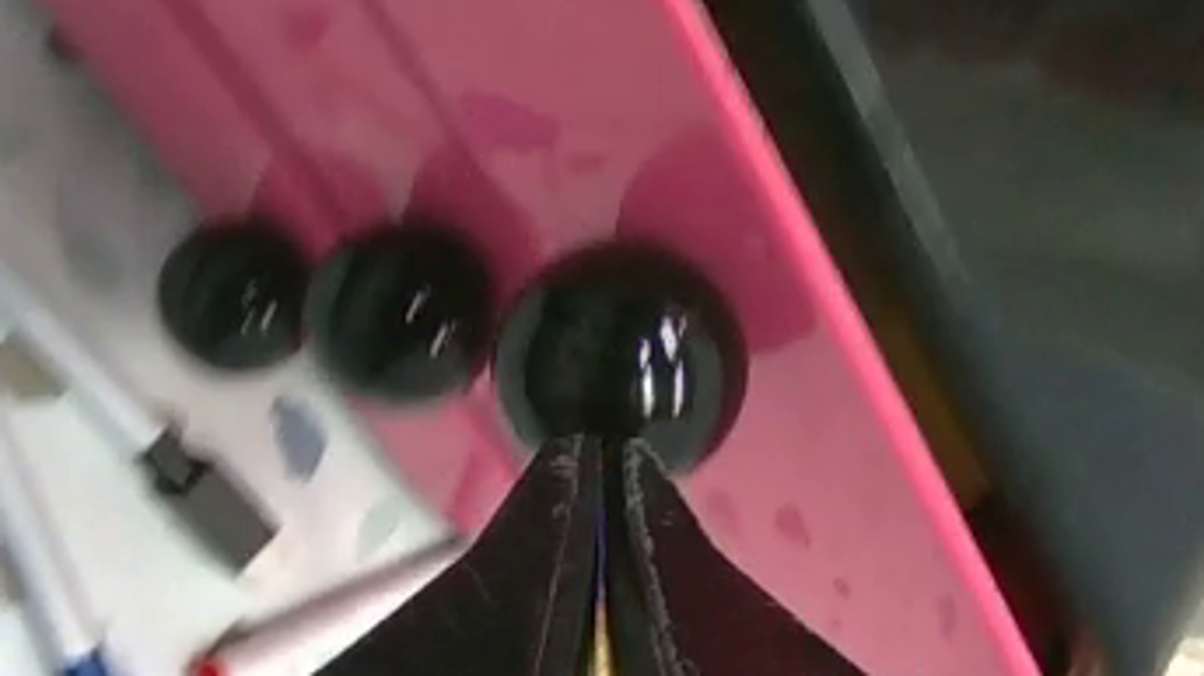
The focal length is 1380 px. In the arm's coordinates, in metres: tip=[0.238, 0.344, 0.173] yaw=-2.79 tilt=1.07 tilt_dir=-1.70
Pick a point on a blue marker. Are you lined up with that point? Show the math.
Blue marker: pixel (71, 635)
Spot straight below the gripper: (82, 401)
Gap right in the picture ≈ -0.003 m
Gap up in the picture ≈ -0.046 m
Picture right, in the arm's axes = (cos(yaw), sin(yaw)) = (cos(-2.79), sin(-2.79)) = (-0.939, -0.344)
Picture up, in the arm's axes = (-sin(yaw), cos(yaw)) = (0.344, -0.939)
Move = gap right × picture right + gap up × picture up = -0.003 × (-0.939, -0.344) + (-0.046) × (0.344, -0.939) = (-0.013, 0.044) m
Goal = tip + move = (0.238, 0.344) + (-0.013, 0.044) = (0.225, 0.388) m
Distance to move = √((-0.013)² + 0.044²) = 0.046 m
Lined up (within 0.02 m)? 0.046 ≥ 0.02, so no
